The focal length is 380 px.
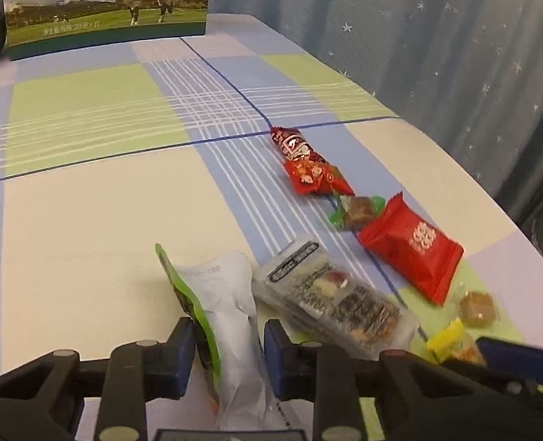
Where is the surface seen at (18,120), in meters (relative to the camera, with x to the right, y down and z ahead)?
(-0.222, -0.093, 0.277)

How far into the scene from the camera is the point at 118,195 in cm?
23.4

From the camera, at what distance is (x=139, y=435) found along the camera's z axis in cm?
5.7

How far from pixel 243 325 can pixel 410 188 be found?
0.214 m

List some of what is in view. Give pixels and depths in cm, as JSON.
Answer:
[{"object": "table", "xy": [62, 198], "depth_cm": 22.3}]

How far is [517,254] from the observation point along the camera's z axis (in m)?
0.270

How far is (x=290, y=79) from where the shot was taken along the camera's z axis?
0.411 m

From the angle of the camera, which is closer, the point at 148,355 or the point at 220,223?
the point at 148,355

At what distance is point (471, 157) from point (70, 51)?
1001 millimetres

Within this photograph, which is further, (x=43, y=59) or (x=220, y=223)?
(x=43, y=59)

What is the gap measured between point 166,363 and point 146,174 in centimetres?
18.4

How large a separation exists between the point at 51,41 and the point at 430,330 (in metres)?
0.504

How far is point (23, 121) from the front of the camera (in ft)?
0.905

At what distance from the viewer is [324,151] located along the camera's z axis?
31.5 centimetres

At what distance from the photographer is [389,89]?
0.855m

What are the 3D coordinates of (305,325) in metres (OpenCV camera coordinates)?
(0.017, 0.051, 0.180)

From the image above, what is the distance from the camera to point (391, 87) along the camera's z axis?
0.858 metres

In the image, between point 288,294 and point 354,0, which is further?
point 354,0
